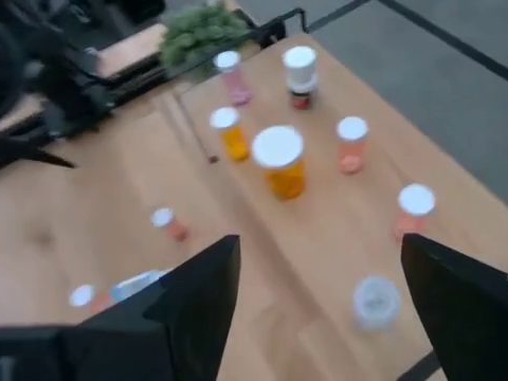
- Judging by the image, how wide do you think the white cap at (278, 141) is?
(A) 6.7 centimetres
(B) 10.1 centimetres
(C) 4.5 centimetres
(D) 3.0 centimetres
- (C)
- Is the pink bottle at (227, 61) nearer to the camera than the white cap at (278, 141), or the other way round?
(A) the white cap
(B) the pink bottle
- (A)
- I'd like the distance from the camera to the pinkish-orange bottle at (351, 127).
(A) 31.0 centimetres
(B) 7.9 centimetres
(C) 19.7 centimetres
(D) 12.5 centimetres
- (A)
